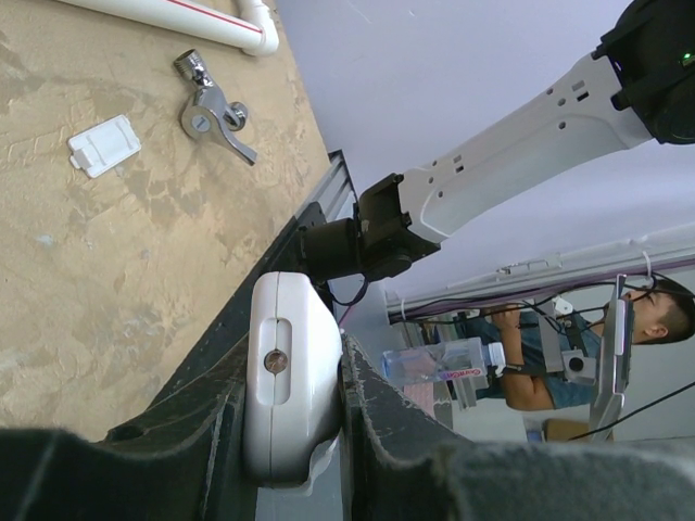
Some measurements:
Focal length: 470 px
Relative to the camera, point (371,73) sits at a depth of 28 in.
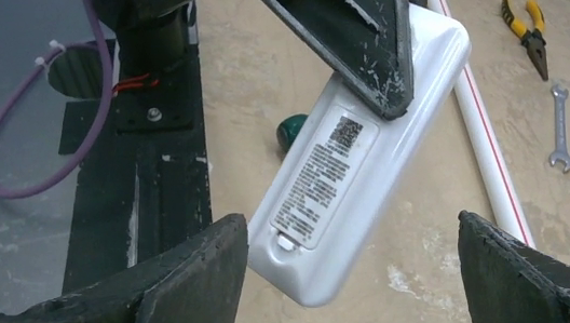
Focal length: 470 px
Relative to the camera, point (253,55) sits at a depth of 21 in.
